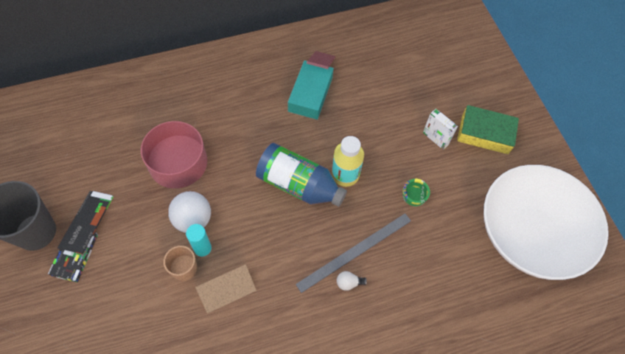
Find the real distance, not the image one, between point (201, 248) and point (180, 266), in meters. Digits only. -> 0.052
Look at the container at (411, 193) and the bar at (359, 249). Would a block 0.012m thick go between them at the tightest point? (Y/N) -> Y
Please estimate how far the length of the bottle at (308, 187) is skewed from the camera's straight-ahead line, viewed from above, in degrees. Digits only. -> 65
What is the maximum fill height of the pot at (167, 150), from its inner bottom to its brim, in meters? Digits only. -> 0.045
